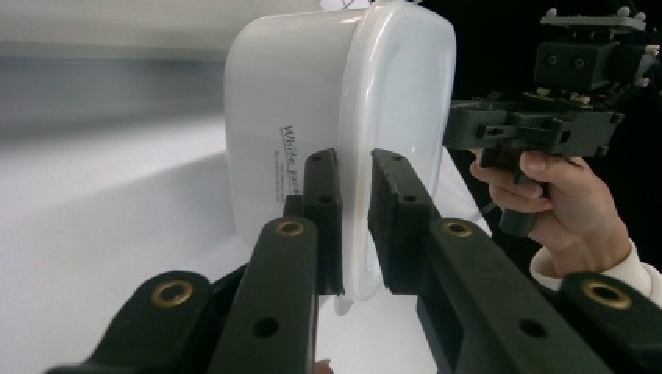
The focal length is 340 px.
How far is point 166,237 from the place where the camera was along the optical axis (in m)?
0.17

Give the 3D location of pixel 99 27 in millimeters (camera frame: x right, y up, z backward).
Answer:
(-119, 82, -172)

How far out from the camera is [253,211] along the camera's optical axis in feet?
0.58

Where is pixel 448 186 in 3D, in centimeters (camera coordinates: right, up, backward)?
(17.1, 0.2, -49.4)

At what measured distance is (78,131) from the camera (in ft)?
0.53

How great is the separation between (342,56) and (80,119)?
0.13 metres

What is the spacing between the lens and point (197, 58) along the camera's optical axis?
22.2cm

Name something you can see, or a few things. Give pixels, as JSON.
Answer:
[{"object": "container", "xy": [344, 123]}]

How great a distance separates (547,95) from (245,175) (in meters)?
0.22

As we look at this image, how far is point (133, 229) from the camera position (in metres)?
0.16

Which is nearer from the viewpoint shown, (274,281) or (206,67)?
(274,281)

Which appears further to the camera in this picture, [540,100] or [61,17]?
[540,100]

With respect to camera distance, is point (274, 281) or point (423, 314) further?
point (423, 314)

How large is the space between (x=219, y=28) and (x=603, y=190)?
0.30 metres

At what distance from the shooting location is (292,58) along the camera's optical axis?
0.466 feet

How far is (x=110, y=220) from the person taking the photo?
0.16 meters

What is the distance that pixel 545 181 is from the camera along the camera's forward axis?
23.2cm

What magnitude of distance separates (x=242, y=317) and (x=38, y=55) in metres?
0.17
